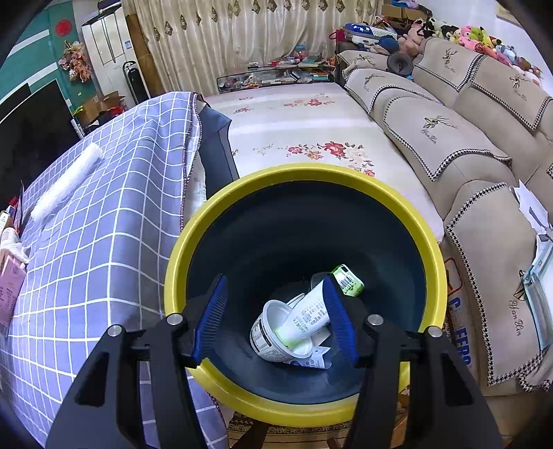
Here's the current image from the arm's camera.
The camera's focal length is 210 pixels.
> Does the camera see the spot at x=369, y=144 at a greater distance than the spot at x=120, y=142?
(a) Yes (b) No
a
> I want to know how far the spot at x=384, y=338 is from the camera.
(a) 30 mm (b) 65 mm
b
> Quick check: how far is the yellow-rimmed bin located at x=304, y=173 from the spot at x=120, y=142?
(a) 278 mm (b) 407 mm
a
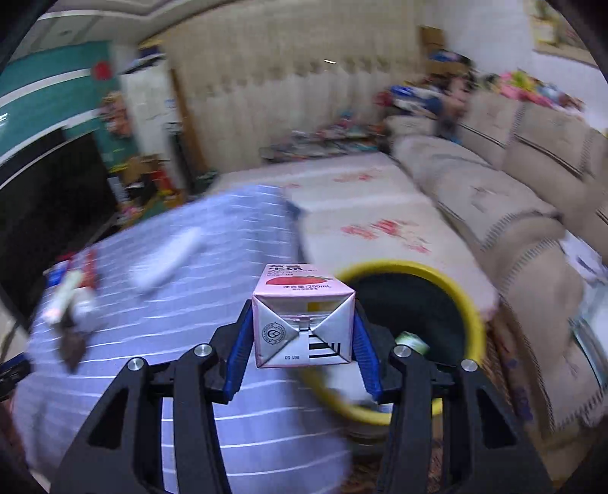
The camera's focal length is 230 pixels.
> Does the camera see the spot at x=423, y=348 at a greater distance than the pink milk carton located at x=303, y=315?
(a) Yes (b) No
a
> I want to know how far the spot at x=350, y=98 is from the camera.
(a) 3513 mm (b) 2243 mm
b
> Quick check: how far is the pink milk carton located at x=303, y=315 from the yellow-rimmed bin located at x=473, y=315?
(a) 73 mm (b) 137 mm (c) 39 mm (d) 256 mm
d
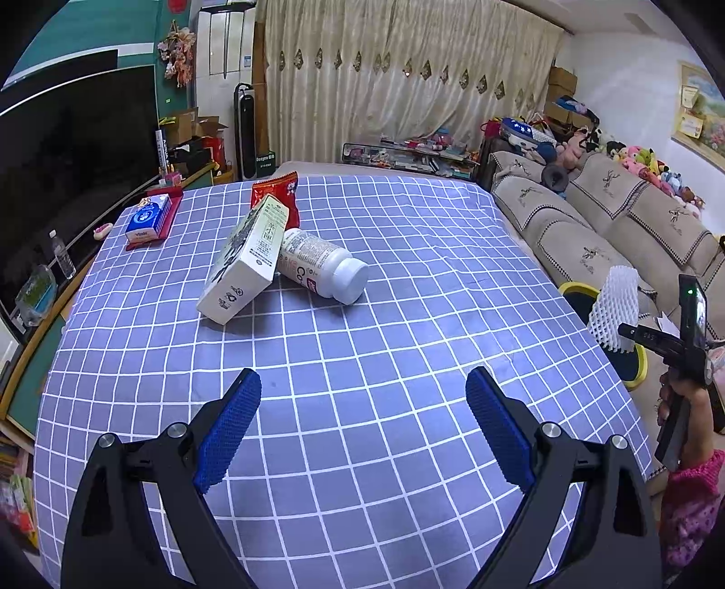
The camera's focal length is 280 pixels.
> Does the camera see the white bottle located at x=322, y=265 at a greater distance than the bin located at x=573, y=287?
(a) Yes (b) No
b
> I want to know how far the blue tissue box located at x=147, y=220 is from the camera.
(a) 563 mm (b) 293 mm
b
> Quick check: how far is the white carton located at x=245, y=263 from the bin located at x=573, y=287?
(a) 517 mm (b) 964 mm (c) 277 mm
a
